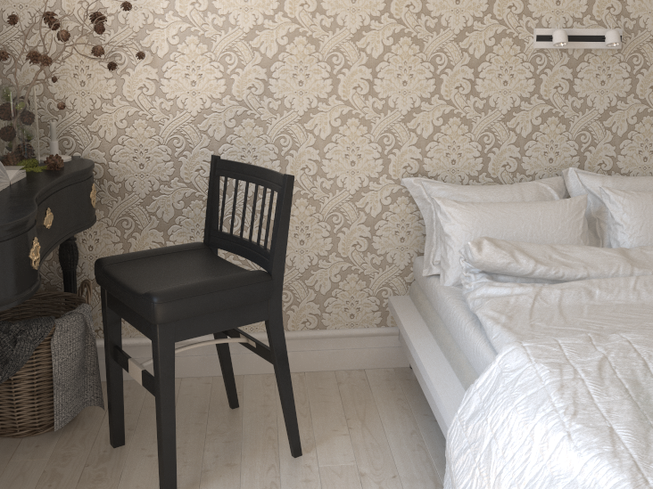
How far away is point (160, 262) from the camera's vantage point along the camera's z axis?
2359mm

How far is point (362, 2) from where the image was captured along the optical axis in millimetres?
2676

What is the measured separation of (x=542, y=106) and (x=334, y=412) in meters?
1.32

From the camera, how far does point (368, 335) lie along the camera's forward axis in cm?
298

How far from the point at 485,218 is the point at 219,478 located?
1.15m

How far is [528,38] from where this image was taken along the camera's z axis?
9.05 feet

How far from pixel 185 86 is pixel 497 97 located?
1.12 m

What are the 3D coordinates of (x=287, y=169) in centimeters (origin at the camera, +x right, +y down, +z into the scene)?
(-14, -27, 281)

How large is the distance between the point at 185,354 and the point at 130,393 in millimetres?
229

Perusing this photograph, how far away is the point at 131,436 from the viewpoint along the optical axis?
2.55 metres

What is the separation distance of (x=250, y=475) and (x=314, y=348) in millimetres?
727

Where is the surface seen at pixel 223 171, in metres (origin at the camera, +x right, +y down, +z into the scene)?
(-0.32, -0.23, 2.48)

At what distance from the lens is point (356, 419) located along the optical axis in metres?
2.63

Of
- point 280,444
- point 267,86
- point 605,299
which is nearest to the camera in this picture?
point 605,299

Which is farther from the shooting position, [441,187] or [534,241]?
[441,187]

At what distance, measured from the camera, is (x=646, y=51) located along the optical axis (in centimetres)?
281

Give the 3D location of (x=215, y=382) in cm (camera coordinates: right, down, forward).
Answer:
(-40, 49, 292)

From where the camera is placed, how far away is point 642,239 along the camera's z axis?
2611 millimetres

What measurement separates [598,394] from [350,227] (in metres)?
1.41

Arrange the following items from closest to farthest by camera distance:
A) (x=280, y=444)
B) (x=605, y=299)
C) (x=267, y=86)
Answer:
(x=605, y=299) → (x=280, y=444) → (x=267, y=86)

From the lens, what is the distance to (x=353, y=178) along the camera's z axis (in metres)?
2.84

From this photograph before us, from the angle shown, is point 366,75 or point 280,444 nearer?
point 280,444
